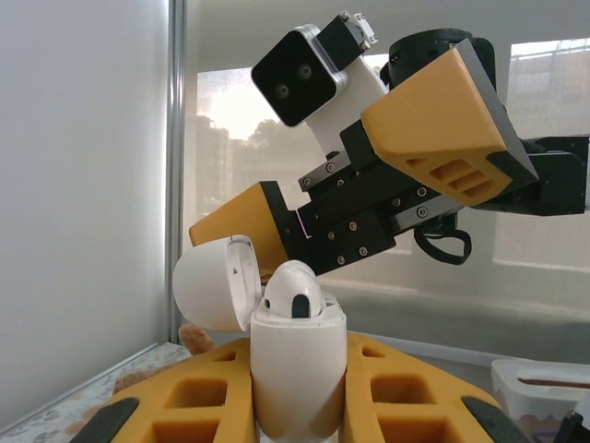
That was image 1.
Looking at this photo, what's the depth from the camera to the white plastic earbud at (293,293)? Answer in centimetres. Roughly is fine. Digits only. 8
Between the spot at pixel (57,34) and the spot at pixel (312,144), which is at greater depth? spot at pixel (312,144)
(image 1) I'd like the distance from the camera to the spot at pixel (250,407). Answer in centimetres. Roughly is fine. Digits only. 7
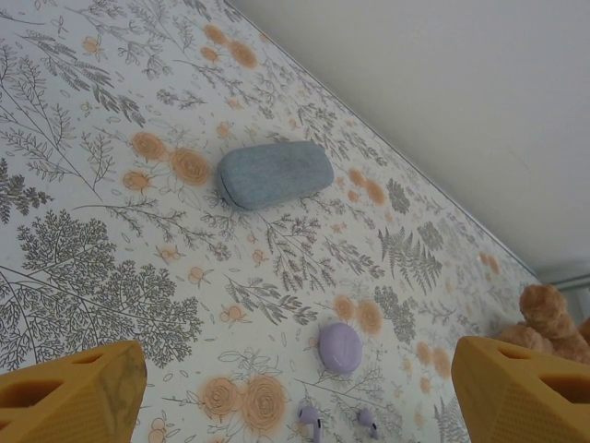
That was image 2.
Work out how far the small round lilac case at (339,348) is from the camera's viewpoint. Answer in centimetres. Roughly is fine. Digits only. 35
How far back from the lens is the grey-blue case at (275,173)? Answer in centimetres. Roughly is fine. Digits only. 36
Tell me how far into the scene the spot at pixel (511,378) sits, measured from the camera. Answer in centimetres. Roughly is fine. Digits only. 7
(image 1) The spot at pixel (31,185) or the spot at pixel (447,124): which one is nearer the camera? spot at pixel (447,124)
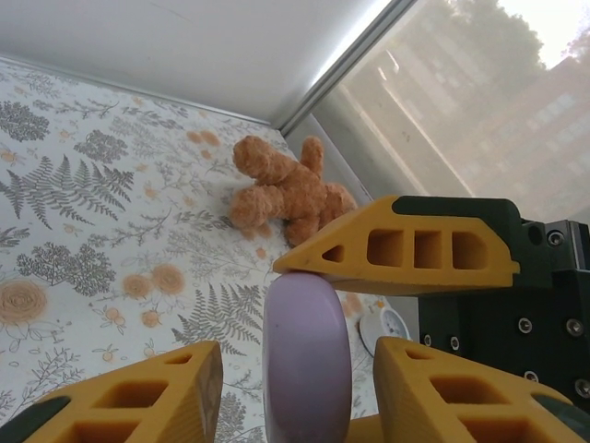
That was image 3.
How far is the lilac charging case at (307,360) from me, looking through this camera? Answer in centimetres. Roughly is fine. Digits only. 8
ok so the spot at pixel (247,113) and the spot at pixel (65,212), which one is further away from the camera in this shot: spot at pixel (247,113)
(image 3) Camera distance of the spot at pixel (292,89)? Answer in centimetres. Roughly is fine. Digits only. 89
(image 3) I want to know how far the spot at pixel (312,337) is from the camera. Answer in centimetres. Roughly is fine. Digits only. 8
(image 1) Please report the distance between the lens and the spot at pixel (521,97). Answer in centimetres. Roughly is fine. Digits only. 68
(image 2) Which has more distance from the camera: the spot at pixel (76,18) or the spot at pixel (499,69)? spot at pixel (499,69)
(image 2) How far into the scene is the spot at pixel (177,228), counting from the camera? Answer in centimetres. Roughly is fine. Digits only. 31
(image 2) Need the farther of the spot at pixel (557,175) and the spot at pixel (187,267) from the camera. spot at pixel (557,175)
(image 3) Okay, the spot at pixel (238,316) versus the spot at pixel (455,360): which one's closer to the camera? spot at pixel (455,360)
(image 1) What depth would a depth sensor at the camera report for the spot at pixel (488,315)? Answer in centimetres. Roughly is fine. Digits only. 72
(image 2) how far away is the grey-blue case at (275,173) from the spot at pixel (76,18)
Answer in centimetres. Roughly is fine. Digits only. 23
